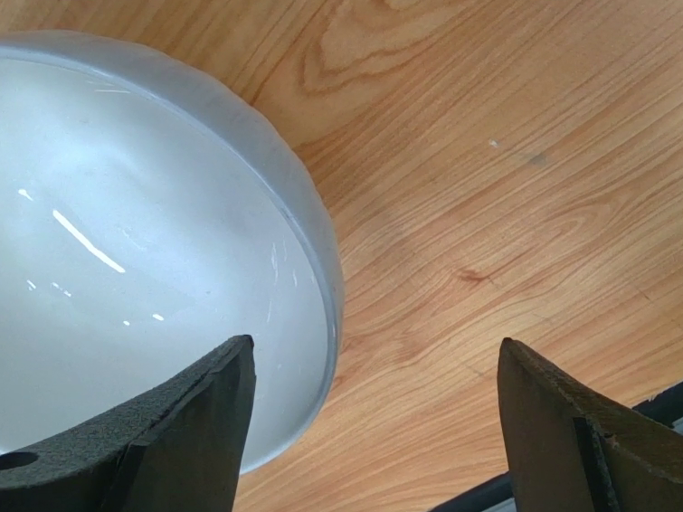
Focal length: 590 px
Q1. Looking at this photo, what's the depth of pixel (526, 131)? [cm] Just the number.
A1. 16.6

Q2. Looking at this photo, what's the depth of pixel (147, 61)? [cm] Just the number.
A2. 11.6

Q3. Looking at this photo, what's the depth of pixel (238, 46)? [cm] Just the number.
A3. 16.3

Q4. Looking at this photo, what's the depth of pixel (185, 448)? [cm] Just the number.
A4. 9.6

Q5. Looking at this photo, what's the depth of pixel (628, 23)? [cm] Just the number.
A5. 14.7

